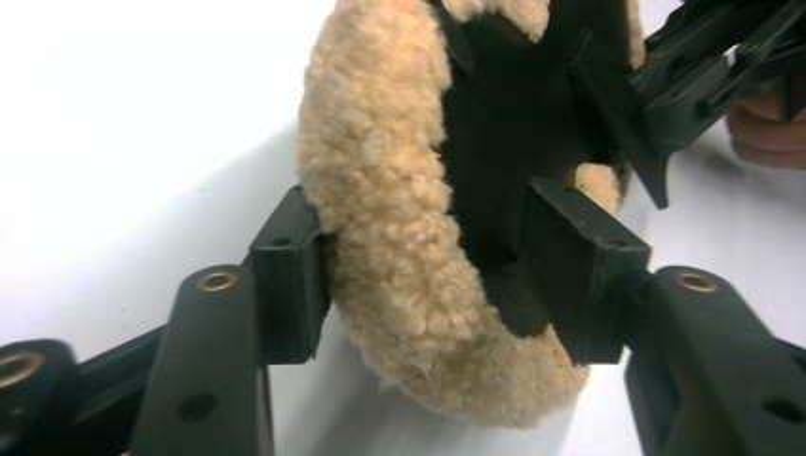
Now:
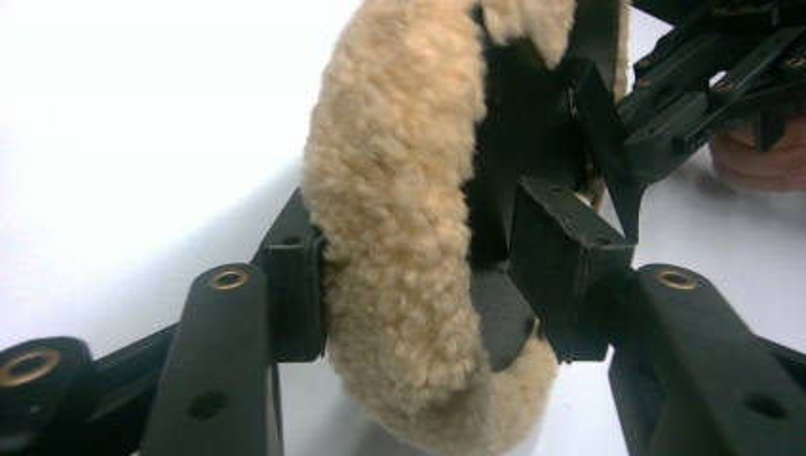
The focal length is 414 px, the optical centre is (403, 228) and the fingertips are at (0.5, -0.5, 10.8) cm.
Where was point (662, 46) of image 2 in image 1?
[673, 21]
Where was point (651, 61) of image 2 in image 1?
[662, 36]
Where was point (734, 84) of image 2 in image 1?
[757, 46]
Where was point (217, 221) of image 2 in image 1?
[226, 175]
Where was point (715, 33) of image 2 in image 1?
[729, 4]
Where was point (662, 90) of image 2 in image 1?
[676, 61]
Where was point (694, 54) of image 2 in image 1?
[708, 25]
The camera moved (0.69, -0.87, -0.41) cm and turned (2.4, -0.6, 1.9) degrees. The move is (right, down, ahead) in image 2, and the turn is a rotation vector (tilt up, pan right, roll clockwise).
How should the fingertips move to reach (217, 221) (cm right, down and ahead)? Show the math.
In image 1: (226, 175)
Lens distortion: small
With the camera's turn undone = (226, 175) rotated by (-2.4, 0.6, -1.9) degrees = (230, 198)
Parallax in y = 198 - 221 = -23 px
Pixels from centre = 198 - 228 = -30 px
Depth = (focal length * move down - pixels from centre * move ahead) / parallax = (414 * (-0.87) - (-30) * (-0.41)) / (-23) = (-360.18 - 12.3) / (-23) = -372.48 / (-23) = 16.2 cm
Right of the camera = (x - centre x) * depth / focal length = (217 - 403) * 16.2 / 414 = -7.3 cm
Down from the camera = (y - centre y) * depth / focal length = (221 - 228) * 16.2 / 414 = -0.3 cm
Offset = (right, down, depth) - fingertips = (-7.3, -0.3, 16.2) - (0.5, -0.5, 10.8) = (-7.8, 0.2, 5.4) cm
Would the fingertips close on that exact spot? no
